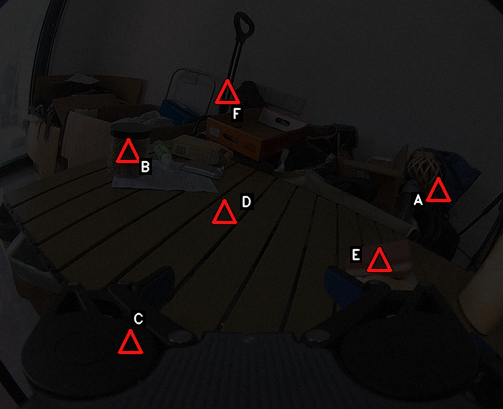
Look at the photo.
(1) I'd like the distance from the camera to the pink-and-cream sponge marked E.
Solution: around 28.6 cm
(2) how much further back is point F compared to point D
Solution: around 49.5 cm
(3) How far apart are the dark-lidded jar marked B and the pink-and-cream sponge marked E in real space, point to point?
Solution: around 45.3 cm
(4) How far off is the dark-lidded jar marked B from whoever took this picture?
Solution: around 38.2 cm
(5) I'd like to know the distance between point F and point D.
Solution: around 70.6 cm
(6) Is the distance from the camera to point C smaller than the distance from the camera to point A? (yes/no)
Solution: yes
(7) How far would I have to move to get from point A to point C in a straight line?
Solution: around 113.5 cm
